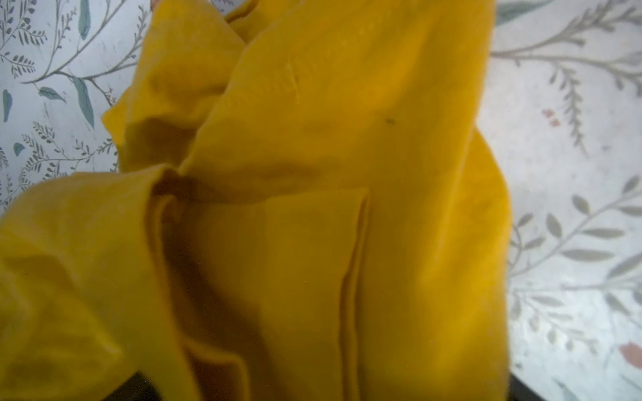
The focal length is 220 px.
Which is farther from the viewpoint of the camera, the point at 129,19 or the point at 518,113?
the point at 129,19

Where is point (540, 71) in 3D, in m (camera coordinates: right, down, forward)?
(0.074, -0.041, 0.075)

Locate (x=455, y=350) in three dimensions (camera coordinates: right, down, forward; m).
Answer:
(0.045, 0.046, 0.074)

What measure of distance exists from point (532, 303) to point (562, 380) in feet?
0.094

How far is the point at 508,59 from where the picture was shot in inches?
3.07

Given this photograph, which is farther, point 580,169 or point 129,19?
point 129,19

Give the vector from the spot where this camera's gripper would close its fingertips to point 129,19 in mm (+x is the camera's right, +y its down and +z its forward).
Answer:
(-120, -157, 47)

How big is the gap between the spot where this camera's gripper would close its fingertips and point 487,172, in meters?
0.087

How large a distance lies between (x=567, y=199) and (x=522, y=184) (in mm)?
14

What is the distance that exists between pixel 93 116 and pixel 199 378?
0.654ft

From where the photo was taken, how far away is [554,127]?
7.6cm

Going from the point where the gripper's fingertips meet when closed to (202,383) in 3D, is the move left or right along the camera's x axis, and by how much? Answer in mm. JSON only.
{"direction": "left", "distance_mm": 34}

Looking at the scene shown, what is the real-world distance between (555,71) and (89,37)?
0.262m

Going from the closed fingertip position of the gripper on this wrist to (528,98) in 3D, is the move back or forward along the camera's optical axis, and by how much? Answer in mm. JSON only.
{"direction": "back", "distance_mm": 17}

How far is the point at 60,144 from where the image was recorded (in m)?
0.188

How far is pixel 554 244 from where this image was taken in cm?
8.0

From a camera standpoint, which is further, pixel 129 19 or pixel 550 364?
pixel 129 19

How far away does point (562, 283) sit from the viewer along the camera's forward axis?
8.0cm

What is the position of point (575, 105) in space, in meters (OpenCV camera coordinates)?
(0.083, -0.029, 0.073)

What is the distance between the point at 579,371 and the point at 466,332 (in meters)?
0.049

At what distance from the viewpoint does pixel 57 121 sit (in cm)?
18.6

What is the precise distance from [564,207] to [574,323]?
0.040m

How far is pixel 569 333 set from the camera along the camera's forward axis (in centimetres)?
8.1

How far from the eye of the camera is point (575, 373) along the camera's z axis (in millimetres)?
82

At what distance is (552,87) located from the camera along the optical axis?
75 mm
